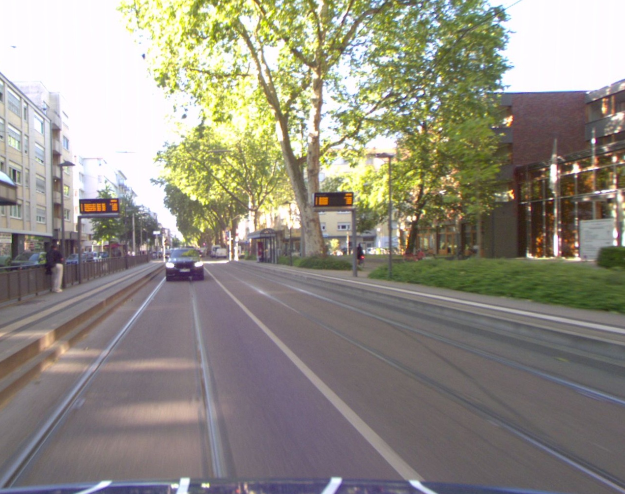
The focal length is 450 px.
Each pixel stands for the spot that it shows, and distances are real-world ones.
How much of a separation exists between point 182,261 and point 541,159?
3283 centimetres

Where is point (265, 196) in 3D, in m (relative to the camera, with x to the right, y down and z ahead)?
(-6.17, -6.06, 54.20)

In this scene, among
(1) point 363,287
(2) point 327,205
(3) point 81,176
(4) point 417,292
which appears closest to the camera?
(4) point 417,292

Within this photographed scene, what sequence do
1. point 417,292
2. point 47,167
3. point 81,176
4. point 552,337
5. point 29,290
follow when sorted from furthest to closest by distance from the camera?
point 81,176, point 47,167, point 417,292, point 29,290, point 552,337

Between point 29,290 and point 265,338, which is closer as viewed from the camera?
point 265,338

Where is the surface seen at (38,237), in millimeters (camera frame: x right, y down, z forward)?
(-24398, -880, 35202)

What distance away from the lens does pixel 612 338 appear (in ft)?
24.8

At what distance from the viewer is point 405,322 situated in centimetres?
1034

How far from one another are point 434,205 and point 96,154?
53.2 m

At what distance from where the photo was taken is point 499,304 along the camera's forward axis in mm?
11532

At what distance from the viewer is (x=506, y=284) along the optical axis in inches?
478

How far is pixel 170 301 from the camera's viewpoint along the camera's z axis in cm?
1387

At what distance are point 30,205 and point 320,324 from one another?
33685 millimetres

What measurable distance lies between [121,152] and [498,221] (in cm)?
3065

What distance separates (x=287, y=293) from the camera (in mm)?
16497

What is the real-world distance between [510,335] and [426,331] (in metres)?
1.71

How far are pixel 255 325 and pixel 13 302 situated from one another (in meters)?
6.38

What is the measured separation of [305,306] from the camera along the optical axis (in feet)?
42.5

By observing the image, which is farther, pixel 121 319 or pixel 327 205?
pixel 327 205

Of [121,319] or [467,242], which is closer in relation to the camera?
[121,319]

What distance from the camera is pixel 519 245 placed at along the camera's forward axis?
42.4 metres

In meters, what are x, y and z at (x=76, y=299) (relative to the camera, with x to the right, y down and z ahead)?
(-6.73, 1.50, 11.53)

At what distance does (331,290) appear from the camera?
1612cm
